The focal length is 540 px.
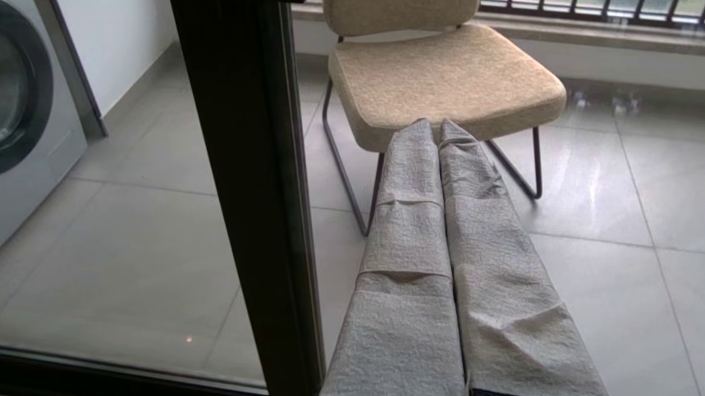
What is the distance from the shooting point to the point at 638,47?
1.92 metres

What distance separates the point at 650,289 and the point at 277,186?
4.067ft

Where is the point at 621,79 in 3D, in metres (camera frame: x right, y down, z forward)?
(1.060, -0.462, 2.018)

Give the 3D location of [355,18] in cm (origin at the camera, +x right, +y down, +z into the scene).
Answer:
(1.3, -55.6, 165.0)

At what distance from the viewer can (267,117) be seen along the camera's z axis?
0.54 metres

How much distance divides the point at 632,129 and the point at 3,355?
199.6 centimetres

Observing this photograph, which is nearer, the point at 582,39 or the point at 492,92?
the point at 492,92

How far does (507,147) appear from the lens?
1.88 meters

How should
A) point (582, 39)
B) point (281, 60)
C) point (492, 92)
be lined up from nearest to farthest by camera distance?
point (281, 60) → point (492, 92) → point (582, 39)

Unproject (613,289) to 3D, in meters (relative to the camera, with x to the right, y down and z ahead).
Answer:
(0.713, 0.251, 1.426)

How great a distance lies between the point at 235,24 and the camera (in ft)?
1.53

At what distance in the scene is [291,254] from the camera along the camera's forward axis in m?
0.70

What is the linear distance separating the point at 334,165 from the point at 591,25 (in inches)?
43.97

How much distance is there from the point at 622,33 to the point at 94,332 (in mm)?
1973

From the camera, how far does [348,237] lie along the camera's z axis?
1.60m

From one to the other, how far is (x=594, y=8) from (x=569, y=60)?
0.21 metres

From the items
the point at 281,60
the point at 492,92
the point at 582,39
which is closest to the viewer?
the point at 281,60

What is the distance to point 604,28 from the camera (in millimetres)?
1941

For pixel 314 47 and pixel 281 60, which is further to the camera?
pixel 314 47

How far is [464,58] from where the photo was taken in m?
1.60

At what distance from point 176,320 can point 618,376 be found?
105.2 cm

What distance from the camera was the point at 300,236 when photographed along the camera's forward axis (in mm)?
684

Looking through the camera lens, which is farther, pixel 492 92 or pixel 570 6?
pixel 570 6
